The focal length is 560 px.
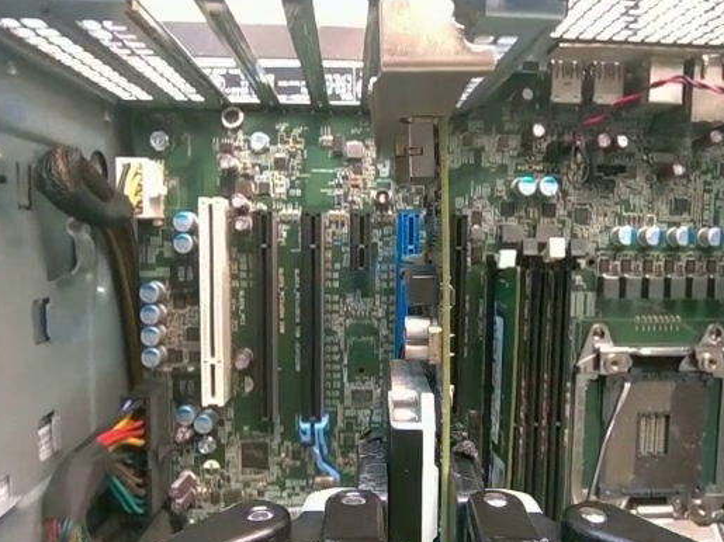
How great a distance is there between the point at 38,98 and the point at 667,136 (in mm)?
246

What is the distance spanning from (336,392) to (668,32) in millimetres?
191

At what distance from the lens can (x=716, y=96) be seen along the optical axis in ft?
0.695

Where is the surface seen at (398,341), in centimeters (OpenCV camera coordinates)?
(1.6, 3.0, 23.4)

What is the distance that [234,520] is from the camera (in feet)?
0.310

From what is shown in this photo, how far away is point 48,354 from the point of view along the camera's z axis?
187 millimetres

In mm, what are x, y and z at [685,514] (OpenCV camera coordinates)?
(150, 113, 245)

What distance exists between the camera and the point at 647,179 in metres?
0.242

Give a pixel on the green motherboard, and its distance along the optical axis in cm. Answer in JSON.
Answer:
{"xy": [346, 294], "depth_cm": 24.3}

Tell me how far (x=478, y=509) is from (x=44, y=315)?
153 mm

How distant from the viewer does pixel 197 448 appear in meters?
0.245

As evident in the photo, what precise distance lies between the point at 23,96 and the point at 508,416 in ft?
0.664

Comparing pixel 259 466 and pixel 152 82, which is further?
pixel 259 466

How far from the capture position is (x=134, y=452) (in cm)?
22.0

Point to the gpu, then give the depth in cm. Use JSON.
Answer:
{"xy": [414, 455], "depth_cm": 12.3}

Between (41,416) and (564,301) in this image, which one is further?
(564,301)

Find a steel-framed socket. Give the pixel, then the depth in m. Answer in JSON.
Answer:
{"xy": [655, 427], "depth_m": 0.248}

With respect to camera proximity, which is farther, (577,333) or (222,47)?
(577,333)

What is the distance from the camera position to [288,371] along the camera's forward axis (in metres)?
0.244

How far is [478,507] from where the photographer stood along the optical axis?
0.340 feet
